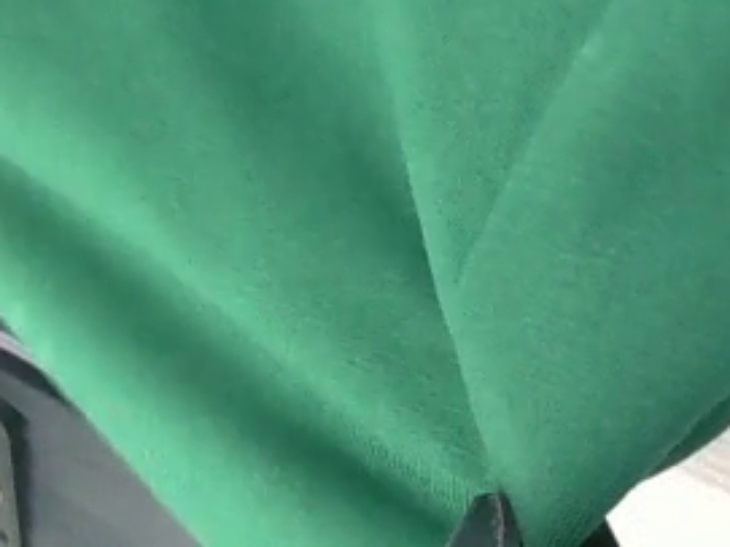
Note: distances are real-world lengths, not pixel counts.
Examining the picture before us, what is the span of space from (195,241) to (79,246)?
0.104 ft

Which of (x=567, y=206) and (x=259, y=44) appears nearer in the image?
(x=567, y=206)

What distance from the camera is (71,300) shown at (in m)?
0.199

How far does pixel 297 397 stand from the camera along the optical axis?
169mm

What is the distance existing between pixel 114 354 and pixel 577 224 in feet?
0.284

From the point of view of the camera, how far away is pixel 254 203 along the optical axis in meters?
0.179

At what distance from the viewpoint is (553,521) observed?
0.414 ft

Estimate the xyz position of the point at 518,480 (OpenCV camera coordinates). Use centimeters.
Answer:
(1.9, 2.5, 12.6)

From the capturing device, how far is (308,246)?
171mm

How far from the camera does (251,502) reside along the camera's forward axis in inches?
6.66

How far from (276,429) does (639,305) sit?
63 mm

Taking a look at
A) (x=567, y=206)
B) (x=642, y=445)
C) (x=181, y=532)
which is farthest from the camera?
(x=181, y=532)

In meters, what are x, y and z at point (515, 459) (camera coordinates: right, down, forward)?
(0.019, 0.023, 0.128)

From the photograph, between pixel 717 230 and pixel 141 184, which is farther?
pixel 141 184

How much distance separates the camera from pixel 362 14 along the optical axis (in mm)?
190

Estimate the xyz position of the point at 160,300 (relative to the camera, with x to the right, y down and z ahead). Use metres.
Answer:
(-0.034, 0.005, 0.190)

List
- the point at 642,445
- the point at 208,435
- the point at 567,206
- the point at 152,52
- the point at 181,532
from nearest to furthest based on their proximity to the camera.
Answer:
the point at 642,445, the point at 567,206, the point at 208,435, the point at 152,52, the point at 181,532

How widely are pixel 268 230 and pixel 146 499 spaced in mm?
216

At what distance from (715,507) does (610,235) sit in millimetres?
102

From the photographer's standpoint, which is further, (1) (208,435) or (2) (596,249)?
(1) (208,435)

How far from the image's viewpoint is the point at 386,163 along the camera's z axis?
0.177 metres

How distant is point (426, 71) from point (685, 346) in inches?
2.75

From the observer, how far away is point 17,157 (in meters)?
0.205
